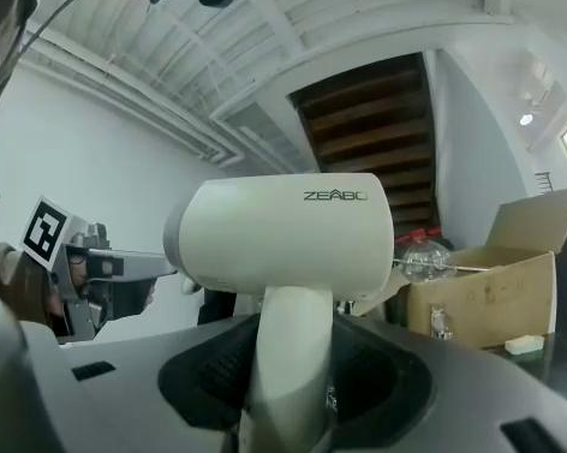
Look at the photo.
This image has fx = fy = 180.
What's the as-the-crow-flies distance from the white hair dryer at pixel (287, 233) to the spot at pixel (297, 161) in feet?
=> 9.6
Need to know if the spot at pixel (445, 281) is further from the camera than the spot at pixel (167, 101). (Y/N)
=> N
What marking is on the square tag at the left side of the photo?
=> The tag has a black and white blocky fiducial marker pattern on it.
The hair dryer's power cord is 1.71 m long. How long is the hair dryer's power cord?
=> The hair dryer's power cord is 1.71 m long.
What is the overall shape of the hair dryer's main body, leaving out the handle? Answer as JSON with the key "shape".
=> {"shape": "cylinder"}
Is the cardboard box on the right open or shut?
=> The cardboard box is open.
How far into the scene is the white hair dryer at pixel (287, 233), counting from the camera in feet?
=> 0.3
